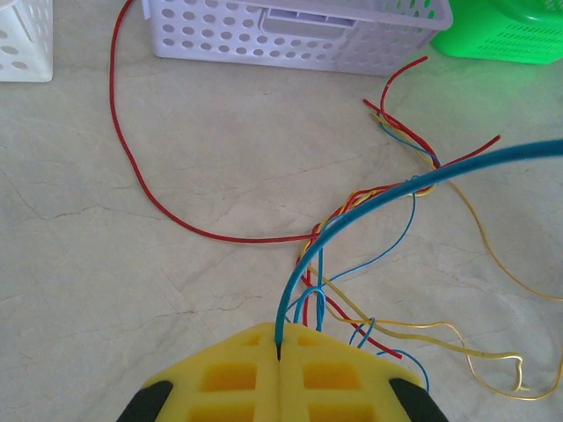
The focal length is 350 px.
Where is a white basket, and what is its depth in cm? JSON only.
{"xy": [366, 37], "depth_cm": 29.0}
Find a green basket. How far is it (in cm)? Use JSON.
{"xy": [521, 31], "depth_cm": 34.2}
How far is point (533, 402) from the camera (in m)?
0.295
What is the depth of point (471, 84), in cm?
39.4
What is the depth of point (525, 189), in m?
0.369
